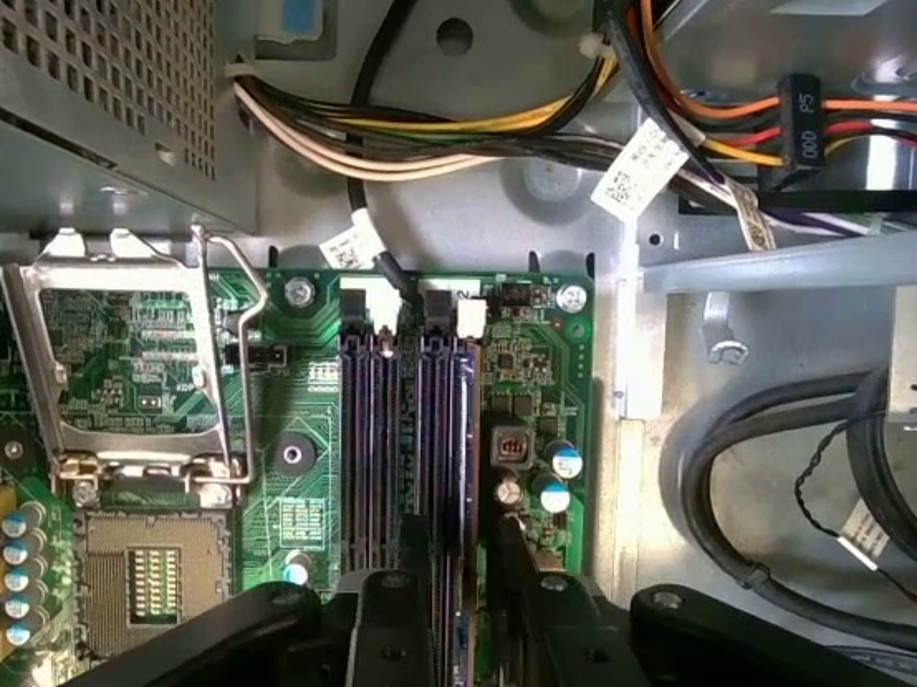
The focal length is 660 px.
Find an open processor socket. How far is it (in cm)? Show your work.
Location: (149, 575)
Edges: (80, 583), (229, 583)
Apparent span = 229 - 80 = 149 px
True span ≈ 4.0 cm
Depth = focal length · true span / apparent span = 660 · 4.0 / 149 = 17.7 cm
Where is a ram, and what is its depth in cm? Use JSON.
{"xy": [457, 434], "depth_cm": 16.5}
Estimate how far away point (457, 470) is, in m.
0.165
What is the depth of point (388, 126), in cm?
16.8
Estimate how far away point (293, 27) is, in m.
0.175
